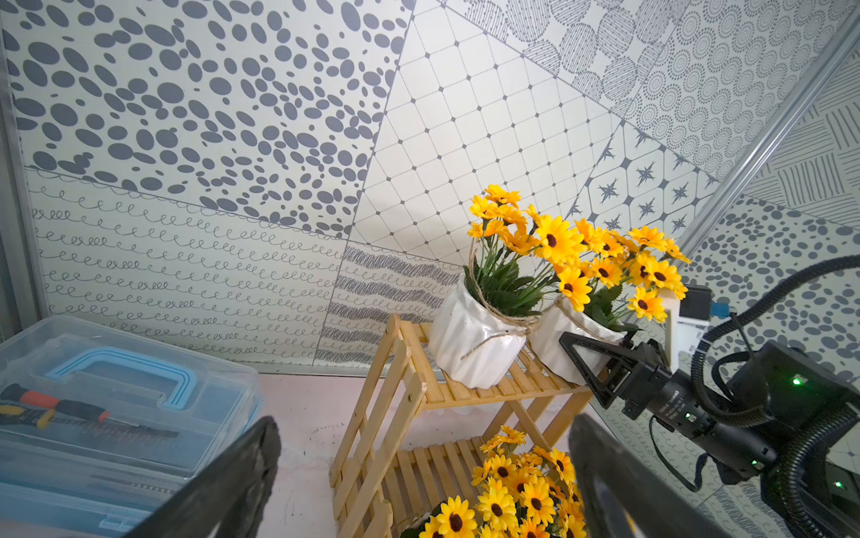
How far across, left or right, is the screwdriver near (88, 411) from the jaws? Round it. Answer in a sentence.
The left/right displacement of the screwdriver near (88, 411) relative to the tool tip is 0.36 m left.

What forward distance along the gripper's axis separates the fingertips from the screwdriver near (88, 411)? Round it. Answer in a sentence.
Along the tool axis, the screwdriver near (88, 411) sits beyond the tool tip by 0.16 m.

